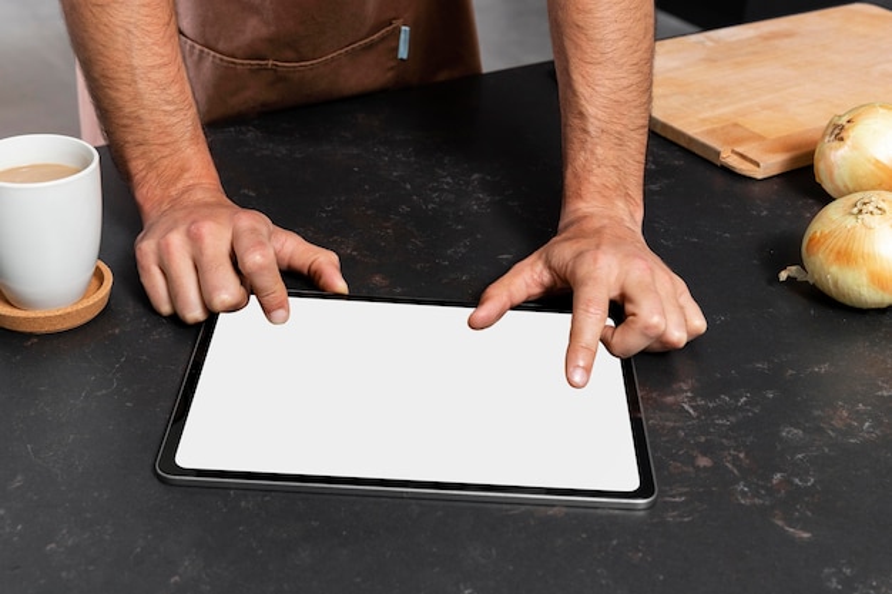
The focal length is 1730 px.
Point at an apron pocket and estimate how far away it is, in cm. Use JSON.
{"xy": [288, 77], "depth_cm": 129.5}
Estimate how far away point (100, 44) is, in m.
1.067
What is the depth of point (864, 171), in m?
1.105
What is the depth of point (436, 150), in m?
1.192
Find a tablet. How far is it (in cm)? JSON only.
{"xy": [408, 409], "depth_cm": 91.5}
